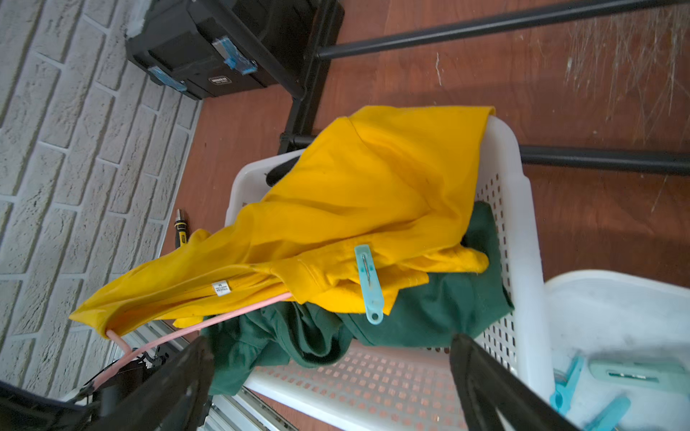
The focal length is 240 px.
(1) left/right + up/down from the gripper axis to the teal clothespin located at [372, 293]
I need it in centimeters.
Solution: right: 3.0 centimeters, down: 5.3 centimeters
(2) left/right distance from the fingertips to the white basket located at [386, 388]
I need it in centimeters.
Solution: right: 5.6 centimeters
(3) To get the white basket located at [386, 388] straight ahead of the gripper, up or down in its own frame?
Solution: down
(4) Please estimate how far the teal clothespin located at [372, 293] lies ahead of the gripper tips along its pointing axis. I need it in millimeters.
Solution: 82 millimeters
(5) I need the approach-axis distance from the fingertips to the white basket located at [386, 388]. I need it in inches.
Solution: 3.5 inches
